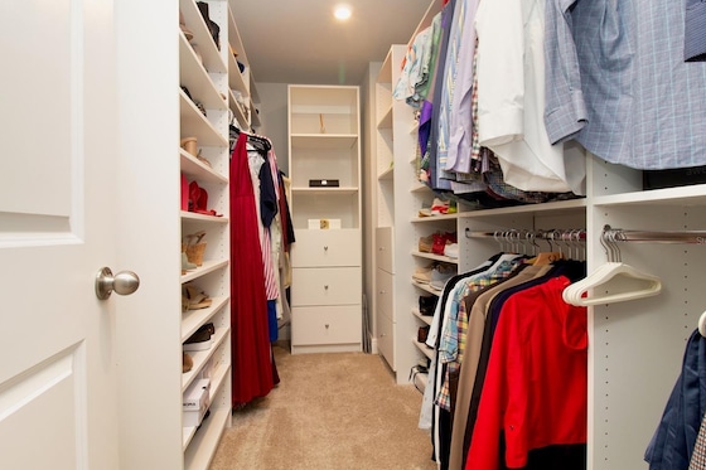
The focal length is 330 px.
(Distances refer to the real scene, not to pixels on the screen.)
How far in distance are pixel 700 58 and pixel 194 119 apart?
1422mm

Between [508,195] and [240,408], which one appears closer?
[508,195]

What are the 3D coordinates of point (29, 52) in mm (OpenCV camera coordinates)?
(-394, -222, 388)

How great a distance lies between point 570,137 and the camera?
74 centimetres

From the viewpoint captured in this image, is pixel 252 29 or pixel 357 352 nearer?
pixel 252 29

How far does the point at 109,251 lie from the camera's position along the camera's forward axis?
1.86 ft

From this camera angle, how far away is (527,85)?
792 mm

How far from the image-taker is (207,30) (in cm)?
137

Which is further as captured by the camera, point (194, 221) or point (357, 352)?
point (357, 352)

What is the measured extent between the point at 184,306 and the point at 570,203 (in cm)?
143

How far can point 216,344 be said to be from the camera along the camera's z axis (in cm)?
145

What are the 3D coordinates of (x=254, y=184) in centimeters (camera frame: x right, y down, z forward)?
(-57, -29, 187)

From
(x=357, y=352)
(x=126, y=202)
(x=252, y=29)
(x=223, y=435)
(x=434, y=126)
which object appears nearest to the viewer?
(x=126, y=202)

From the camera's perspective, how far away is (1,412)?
1.12 feet

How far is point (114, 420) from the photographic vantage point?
1.89 ft

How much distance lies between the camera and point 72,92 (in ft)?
1.56

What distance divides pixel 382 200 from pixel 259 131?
1.30 metres

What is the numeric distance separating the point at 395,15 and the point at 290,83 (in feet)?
3.99

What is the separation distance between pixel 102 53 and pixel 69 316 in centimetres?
44

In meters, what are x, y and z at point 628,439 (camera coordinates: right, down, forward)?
(0.66, 0.49, 0.82)

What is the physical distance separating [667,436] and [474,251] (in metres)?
1.02

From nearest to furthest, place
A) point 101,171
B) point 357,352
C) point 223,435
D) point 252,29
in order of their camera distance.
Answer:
point 101,171
point 223,435
point 252,29
point 357,352

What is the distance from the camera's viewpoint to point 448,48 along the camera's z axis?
44.3 inches
